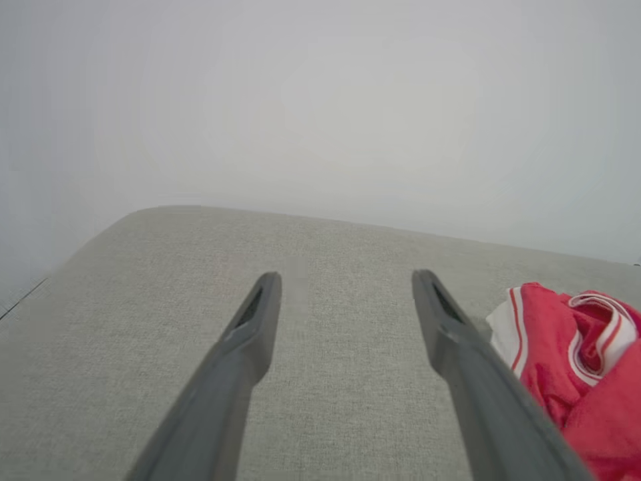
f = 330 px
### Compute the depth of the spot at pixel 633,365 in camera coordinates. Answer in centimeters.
18.9 cm

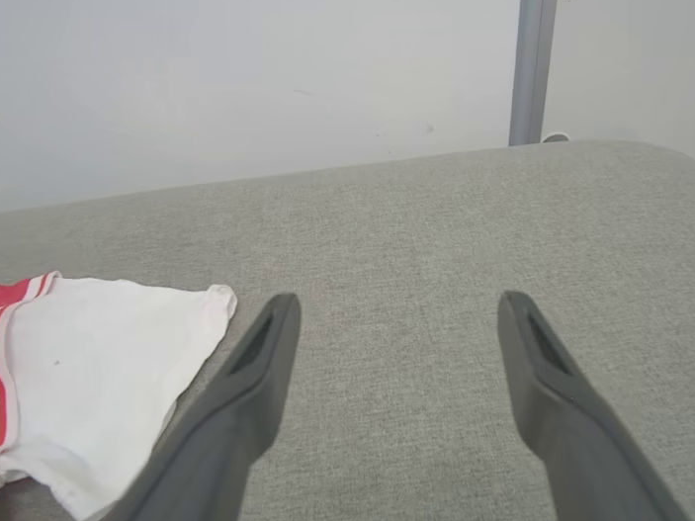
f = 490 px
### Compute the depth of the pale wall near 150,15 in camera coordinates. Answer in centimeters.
48.1 cm

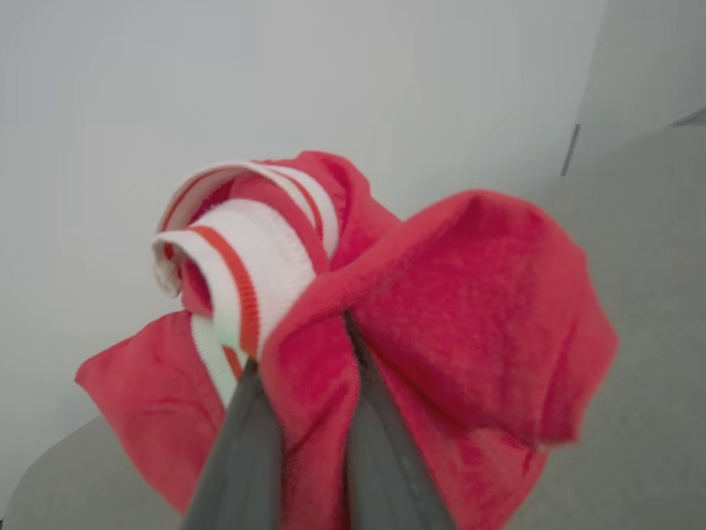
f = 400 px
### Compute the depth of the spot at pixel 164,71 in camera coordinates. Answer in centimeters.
33.5 cm

